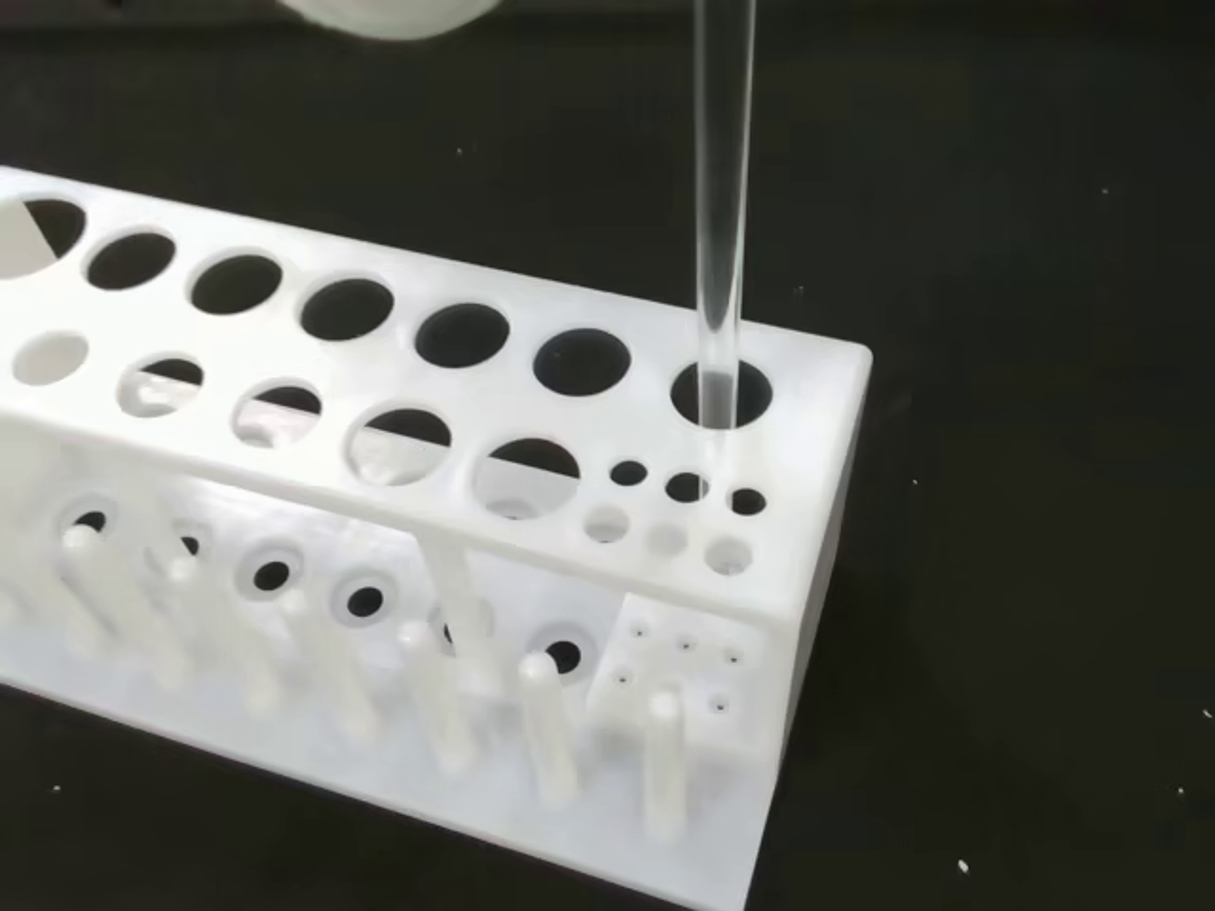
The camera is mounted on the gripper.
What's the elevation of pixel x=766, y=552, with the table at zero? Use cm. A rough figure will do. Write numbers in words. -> Nine centimetres.
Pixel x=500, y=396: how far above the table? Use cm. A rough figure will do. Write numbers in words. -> Nine centimetres.
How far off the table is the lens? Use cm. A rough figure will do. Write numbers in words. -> Twenty-eight centimetres.
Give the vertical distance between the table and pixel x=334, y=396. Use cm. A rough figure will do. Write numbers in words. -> Nine centimetres.
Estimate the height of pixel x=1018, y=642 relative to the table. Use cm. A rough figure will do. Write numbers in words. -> Zero centimetres.
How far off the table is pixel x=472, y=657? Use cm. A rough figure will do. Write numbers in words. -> Three centimetres.
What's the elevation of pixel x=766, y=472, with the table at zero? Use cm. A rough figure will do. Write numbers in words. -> Nine centimetres.
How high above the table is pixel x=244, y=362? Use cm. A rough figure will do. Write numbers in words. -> Nine centimetres.
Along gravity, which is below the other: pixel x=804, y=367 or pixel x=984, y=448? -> Pixel x=984, y=448.
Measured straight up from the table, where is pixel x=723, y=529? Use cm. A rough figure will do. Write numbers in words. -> Nine centimetres.
